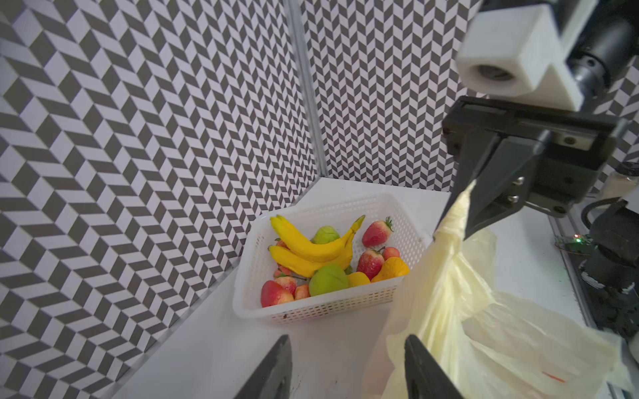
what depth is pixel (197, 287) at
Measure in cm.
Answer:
52 cm from the camera.
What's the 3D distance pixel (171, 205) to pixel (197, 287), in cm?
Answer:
~19 cm
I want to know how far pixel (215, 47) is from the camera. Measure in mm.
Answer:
The camera is 469 mm from pixel (215, 47).
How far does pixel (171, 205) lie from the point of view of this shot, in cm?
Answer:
Around 45 cm.
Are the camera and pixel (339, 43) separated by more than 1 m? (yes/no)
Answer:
no
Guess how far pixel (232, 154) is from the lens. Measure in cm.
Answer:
The depth is 55 cm.
